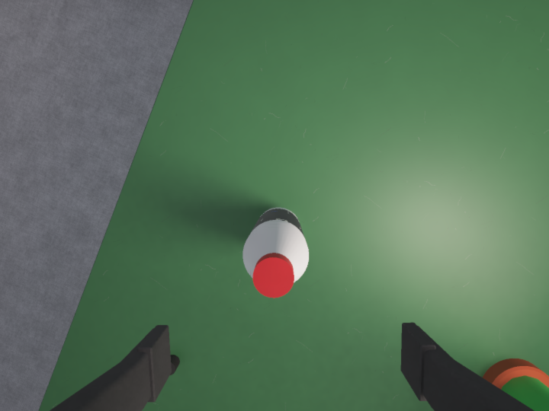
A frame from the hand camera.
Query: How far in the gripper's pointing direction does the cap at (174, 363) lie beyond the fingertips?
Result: 27 cm
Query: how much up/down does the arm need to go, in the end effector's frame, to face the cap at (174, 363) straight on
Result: 19 cm down
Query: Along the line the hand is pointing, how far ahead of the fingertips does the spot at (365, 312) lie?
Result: 28 cm
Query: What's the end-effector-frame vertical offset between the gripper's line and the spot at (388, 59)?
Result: 22 cm up
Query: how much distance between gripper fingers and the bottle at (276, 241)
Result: 12 cm
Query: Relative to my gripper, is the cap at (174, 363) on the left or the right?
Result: left
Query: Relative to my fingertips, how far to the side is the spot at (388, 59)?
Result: 14 cm right
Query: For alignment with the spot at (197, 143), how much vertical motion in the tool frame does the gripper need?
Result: 11 cm up
